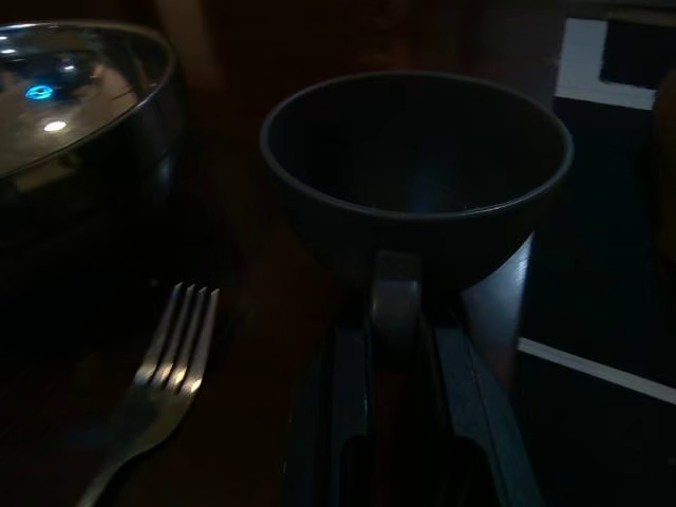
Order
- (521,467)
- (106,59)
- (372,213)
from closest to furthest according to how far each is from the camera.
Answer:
(521,467) → (372,213) → (106,59)

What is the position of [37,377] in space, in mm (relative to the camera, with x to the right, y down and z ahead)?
(-112, 48, 158)

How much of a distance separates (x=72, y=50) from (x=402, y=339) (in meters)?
0.239

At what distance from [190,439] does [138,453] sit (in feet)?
0.052

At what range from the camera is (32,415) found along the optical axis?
0.148m

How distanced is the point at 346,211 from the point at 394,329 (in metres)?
0.029

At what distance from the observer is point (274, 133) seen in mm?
138

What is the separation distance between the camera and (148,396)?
0.147 m

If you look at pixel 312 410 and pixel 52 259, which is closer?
pixel 312 410

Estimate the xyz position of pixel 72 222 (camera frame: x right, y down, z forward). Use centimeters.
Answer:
(-9.2, -0.9, 14.8)

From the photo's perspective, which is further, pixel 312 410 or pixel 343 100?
pixel 343 100

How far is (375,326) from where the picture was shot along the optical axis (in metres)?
0.093

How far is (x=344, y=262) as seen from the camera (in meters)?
0.117

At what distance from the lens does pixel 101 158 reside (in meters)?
0.148

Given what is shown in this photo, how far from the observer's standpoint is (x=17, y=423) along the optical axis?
0.481 feet

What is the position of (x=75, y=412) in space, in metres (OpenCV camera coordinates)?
(-0.091, 0.057, 0.147)

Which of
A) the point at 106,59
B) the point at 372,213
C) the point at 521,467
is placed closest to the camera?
the point at 521,467

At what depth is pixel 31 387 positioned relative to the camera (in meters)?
0.155

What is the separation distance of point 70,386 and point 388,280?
13.0 centimetres

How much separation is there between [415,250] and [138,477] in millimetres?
109

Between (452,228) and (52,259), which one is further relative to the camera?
(52,259)

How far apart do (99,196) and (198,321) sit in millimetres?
58

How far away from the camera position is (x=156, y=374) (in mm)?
152
